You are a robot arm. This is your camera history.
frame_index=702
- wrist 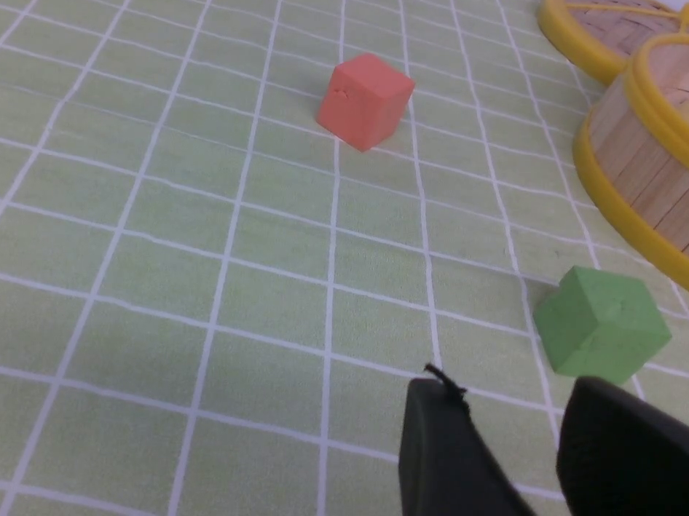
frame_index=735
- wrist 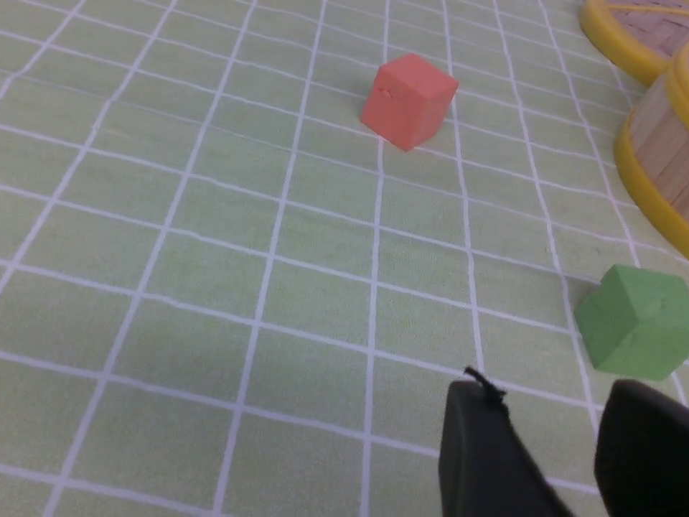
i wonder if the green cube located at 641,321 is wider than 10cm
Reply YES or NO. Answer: NO
